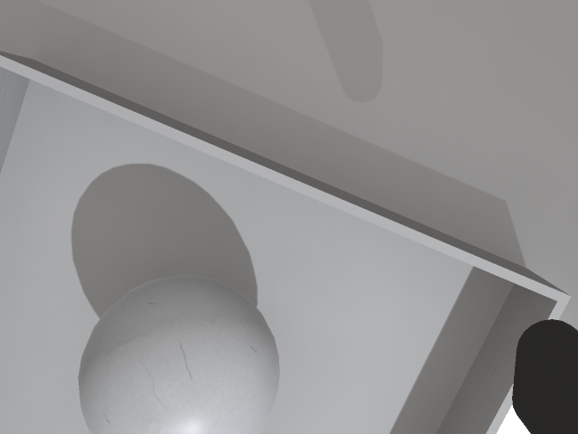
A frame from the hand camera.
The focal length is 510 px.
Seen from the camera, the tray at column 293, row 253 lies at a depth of 0.171 m.
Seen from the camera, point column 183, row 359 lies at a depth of 0.124 m.
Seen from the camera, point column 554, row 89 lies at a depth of 0.163 m.
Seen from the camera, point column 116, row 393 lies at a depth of 0.123 m.
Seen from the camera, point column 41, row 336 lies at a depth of 0.179 m.
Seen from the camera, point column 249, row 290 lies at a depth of 0.174 m.
